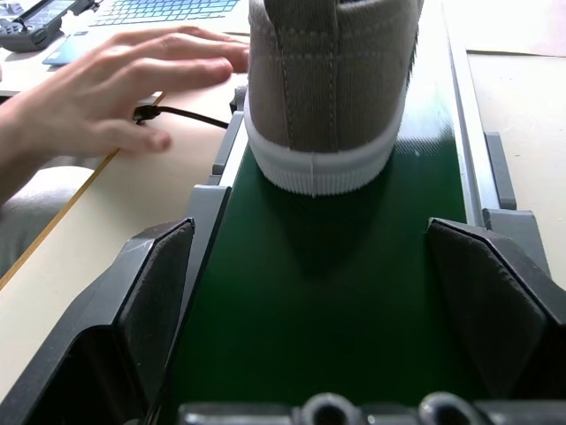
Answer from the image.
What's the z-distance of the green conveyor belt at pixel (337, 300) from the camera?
9.5 centimetres.
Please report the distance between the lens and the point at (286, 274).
10.1 centimetres.
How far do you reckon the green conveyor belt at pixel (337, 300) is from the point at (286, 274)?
1.6 centimetres.
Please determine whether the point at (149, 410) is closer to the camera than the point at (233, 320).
Yep.
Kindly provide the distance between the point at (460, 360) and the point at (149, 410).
7.1 centimetres.
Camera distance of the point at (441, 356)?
8.4 centimetres.
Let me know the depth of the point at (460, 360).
8.3 centimetres.
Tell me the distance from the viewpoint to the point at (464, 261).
8.2 centimetres.
